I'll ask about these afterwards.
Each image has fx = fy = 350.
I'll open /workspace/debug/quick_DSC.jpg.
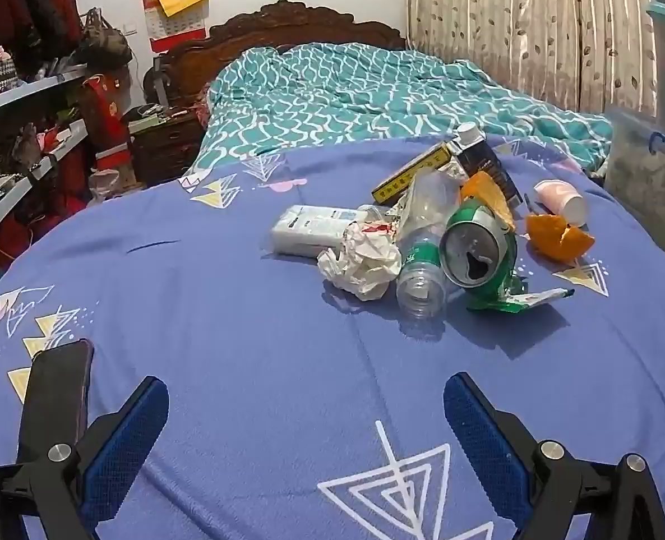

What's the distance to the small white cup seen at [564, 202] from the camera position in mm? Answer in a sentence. The estimated depth of the small white cup seen at [564, 202] from the camera is 412 millimeters.
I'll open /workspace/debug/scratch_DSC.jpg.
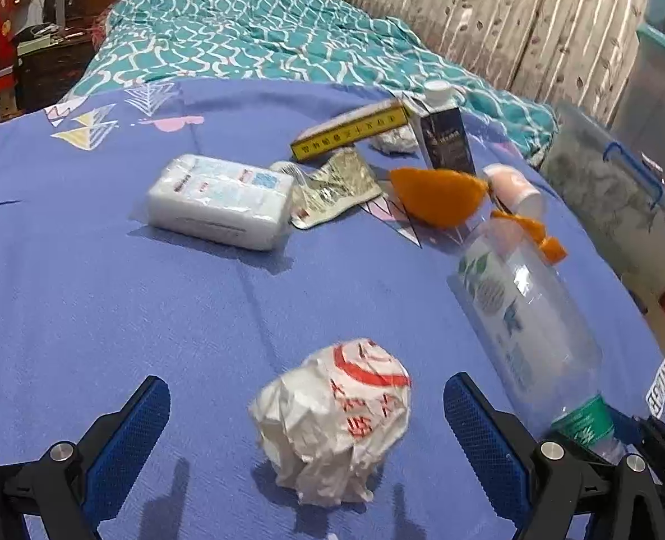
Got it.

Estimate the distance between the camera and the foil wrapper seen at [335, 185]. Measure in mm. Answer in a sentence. The foil wrapper seen at [335, 185] is at a depth of 301 millimeters.
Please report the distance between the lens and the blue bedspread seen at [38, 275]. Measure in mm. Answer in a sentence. From the viewpoint of this photo, the blue bedspread seen at [38, 275] is 164 millimeters away.
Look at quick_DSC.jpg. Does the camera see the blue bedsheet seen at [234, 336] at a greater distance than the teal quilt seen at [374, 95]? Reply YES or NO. NO
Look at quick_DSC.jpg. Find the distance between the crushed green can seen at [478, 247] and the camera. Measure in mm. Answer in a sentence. The crushed green can seen at [478, 247] sits 251 millimeters from the camera.
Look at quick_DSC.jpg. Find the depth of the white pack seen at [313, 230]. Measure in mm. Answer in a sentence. From the lens, the white pack seen at [313, 230] is about 353 millimeters away.
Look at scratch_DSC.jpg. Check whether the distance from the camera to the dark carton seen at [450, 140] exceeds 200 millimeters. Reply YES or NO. YES
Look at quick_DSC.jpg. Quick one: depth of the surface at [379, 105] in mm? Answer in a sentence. The camera is separated from the surface at [379, 105] by 1128 millimeters.
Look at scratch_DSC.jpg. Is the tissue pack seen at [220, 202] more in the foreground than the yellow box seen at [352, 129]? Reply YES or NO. YES
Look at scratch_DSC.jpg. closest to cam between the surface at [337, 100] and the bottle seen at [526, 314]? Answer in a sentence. Comparing the surface at [337, 100] and the bottle seen at [526, 314], the smaller distance from the camera belongs to the bottle seen at [526, 314].
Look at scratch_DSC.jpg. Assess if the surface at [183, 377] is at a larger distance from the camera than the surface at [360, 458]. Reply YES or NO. YES
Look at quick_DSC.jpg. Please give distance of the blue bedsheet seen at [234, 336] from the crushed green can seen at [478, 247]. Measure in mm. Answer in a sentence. As the crow flies, the blue bedsheet seen at [234, 336] to the crushed green can seen at [478, 247] is 213 millimeters.
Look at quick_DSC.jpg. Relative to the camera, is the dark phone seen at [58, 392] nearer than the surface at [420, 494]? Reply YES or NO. NO
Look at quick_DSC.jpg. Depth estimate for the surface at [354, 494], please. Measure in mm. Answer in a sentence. The distance between the lens and the surface at [354, 494] is 177 millimeters.
